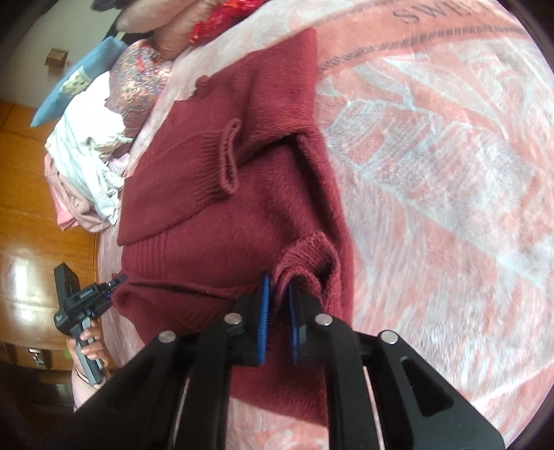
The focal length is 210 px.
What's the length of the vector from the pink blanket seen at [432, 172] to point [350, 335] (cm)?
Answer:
approx 11.1 cm
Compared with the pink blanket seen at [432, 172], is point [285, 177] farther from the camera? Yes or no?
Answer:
yes
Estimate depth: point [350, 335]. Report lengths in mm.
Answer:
66 mm, roughly.
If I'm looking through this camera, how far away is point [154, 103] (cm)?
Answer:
Depth: 48.9 cm.
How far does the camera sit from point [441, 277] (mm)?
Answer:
Maybe 96 mm.
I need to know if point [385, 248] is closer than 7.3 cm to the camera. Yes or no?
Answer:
no
